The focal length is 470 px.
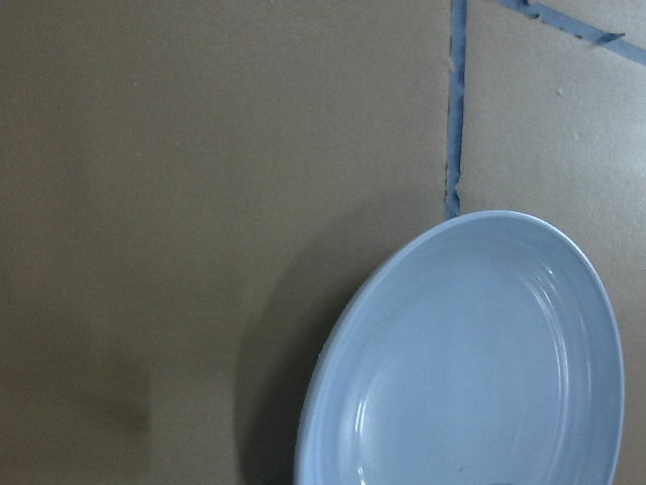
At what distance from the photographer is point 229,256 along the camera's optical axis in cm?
17.6

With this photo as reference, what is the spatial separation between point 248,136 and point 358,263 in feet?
0.231

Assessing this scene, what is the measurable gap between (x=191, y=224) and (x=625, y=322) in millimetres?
288

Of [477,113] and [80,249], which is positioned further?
[477,113]

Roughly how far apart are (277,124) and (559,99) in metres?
0.181

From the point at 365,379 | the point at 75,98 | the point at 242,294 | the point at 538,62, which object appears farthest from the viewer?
the point at 538,62

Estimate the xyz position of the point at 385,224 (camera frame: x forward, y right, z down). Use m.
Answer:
(0.211, 0.028, -0.009)

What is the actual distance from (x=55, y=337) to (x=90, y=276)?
0.022m

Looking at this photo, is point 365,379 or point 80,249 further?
point 365,379

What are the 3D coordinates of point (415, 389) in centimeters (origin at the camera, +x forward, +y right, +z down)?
(21.4, 4.2, 6.6)

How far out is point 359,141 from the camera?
0.669 ft

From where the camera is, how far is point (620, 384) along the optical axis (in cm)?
26.3

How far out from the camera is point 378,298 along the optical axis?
7.56 inches

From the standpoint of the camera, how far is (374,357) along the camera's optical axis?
20.1 centimetres

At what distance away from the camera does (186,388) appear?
0.169 meters

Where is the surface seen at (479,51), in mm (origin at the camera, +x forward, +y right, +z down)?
(239, 80, -99)

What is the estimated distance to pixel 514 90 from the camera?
0.251 meters

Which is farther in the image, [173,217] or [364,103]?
[364,103]

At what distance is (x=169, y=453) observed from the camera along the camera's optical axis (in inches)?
6.53

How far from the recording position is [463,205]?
23.5cm

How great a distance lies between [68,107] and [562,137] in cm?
25.3

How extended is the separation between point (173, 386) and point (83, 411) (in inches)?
1.14

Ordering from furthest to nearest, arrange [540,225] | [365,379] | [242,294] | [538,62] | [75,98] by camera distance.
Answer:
[538,62]
[540,225]
[365,379]
[242,294]
[75,98]
